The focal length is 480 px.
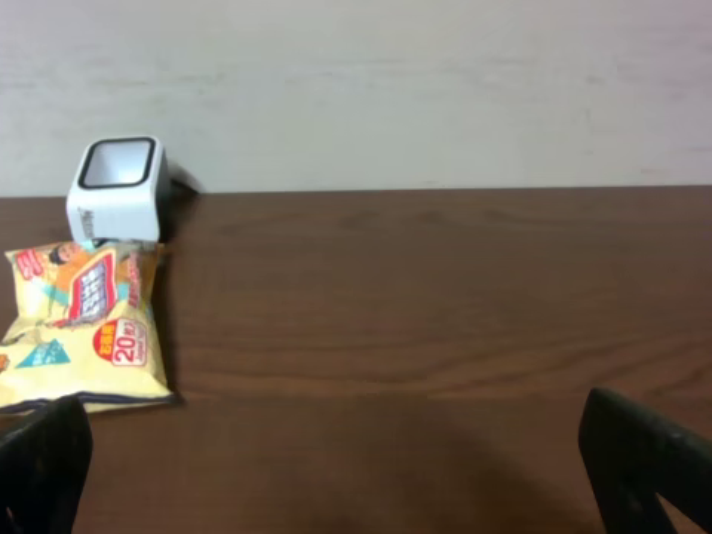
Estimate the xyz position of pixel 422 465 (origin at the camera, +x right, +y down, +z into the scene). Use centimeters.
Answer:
(3.7, 11.1, 27.1)

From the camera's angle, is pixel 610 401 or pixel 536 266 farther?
pixel 536 266

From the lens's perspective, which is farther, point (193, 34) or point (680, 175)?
point (680, 175)

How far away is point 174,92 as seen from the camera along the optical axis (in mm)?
547

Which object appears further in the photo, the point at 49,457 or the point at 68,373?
the point at 68,373

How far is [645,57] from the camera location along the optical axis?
1.821 ft

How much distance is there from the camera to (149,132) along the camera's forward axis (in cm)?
57.0

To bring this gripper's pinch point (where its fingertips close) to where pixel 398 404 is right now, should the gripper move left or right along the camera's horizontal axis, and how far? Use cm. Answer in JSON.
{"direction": "right", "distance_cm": 3.2}

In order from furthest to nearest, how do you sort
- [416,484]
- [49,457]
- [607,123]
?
[607,123], [416,484], [49,457]

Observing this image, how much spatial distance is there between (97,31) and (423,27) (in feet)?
1.181

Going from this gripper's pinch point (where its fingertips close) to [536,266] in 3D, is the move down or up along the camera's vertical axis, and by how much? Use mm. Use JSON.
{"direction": "up", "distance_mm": 35}

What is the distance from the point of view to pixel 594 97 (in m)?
0.574

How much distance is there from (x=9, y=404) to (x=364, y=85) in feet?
1.508

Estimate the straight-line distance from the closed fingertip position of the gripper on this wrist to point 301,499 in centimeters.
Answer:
18.3

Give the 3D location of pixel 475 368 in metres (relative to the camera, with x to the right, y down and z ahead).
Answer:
(0.082, 0.070, 0.338)

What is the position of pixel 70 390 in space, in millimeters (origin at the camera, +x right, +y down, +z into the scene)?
(-168, 73, 273)

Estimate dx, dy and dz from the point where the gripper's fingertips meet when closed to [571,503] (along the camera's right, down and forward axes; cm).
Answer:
(11.6, 8.6, 15.6)

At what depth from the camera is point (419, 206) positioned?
568mm

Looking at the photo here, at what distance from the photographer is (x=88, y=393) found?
27.6 centimetres

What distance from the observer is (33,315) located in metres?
0.375

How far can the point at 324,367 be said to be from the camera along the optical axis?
339 millimetres

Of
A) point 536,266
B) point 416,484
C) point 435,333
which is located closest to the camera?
point 416,484

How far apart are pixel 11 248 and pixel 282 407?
38.3 centimetres

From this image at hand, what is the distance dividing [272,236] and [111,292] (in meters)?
0.197

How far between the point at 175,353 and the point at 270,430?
0.108 meters

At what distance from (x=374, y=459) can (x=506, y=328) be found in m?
0.157

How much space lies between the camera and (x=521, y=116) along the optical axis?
0.582m
